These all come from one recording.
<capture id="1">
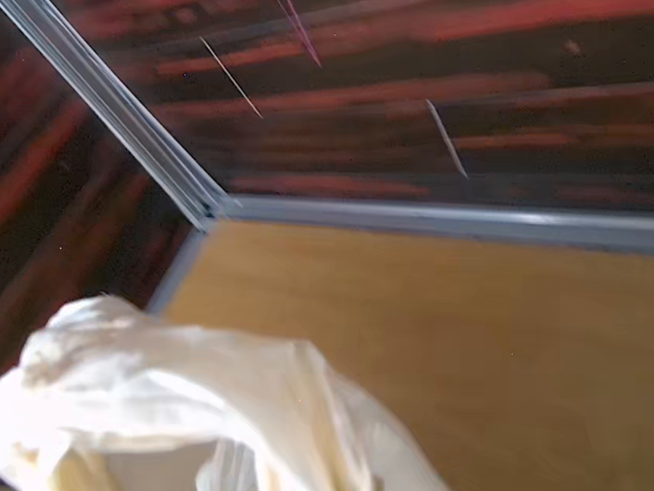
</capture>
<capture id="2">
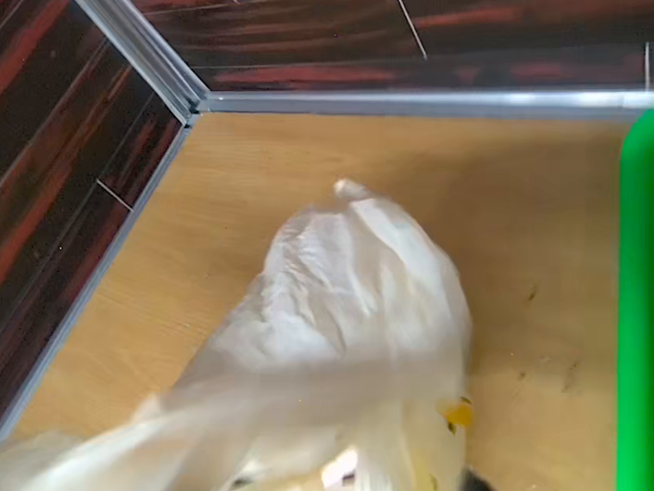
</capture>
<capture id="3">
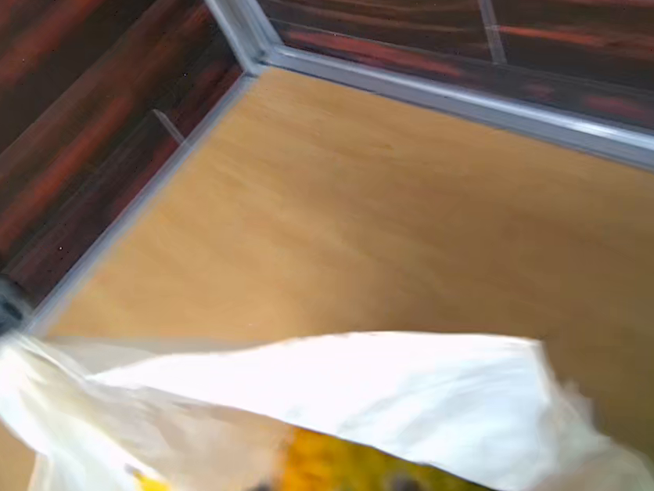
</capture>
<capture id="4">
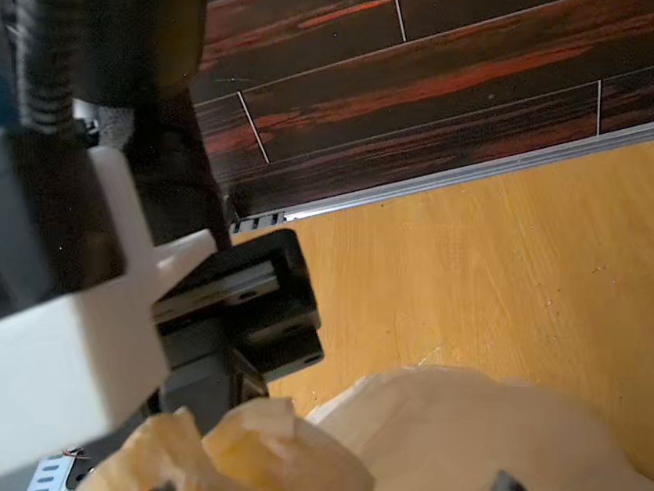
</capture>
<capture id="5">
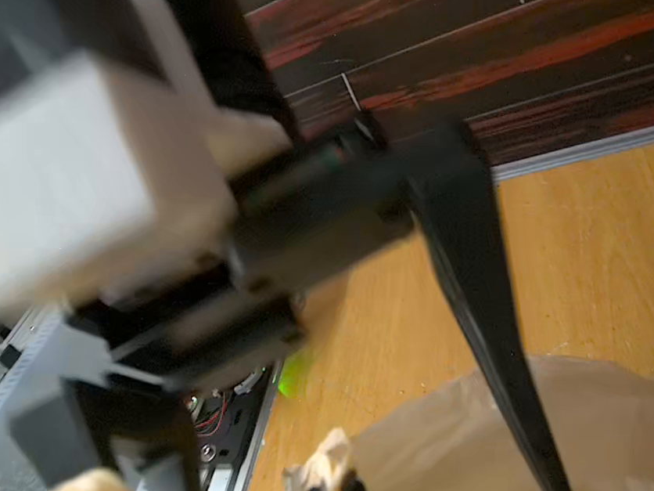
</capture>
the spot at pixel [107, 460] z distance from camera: 130 mm.
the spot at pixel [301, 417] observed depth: 520 mm.
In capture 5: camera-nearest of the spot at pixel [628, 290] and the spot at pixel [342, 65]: The spot at pixel [628, 290].
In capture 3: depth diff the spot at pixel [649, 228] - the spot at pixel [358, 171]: -178 mm.
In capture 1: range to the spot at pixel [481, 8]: 393 mm.
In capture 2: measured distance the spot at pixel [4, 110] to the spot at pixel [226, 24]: 321 mm.
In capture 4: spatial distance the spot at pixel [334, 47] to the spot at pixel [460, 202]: 241 mm.
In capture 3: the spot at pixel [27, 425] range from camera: 208 mm.
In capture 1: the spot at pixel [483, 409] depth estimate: 468 mm.
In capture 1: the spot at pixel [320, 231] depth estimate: 692 mm.
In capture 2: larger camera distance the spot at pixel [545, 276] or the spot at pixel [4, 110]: The spot at pixel [4, 110].
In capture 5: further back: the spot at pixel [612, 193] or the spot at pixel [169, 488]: The spot at pixel [612, 193].
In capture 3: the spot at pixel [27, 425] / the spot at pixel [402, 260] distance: 406 mm.
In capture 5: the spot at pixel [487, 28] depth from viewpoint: 608 mm.
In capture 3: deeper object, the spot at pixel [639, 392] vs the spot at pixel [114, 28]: The spot at pixel [114, 28].
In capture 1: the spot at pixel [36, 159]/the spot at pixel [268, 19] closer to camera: The spot at pixel [268, 19].
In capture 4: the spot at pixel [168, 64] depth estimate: 161 mm.
